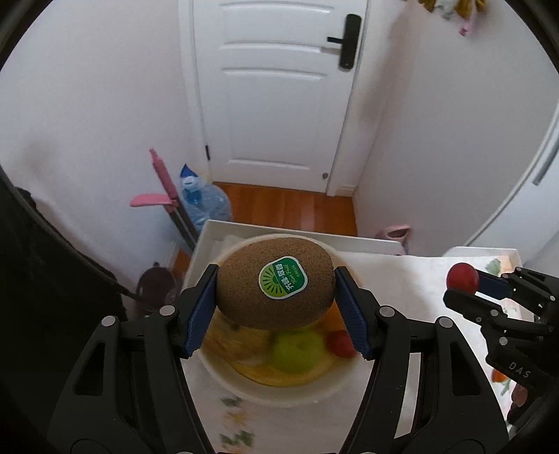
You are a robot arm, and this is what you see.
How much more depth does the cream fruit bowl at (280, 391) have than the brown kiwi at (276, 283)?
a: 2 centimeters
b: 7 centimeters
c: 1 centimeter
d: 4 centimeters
b
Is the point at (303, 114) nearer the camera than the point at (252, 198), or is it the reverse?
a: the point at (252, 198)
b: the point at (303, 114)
b
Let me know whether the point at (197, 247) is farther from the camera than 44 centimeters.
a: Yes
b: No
b
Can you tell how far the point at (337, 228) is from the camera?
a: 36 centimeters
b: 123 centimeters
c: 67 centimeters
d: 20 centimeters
b
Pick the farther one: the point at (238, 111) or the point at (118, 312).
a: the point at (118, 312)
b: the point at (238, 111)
b
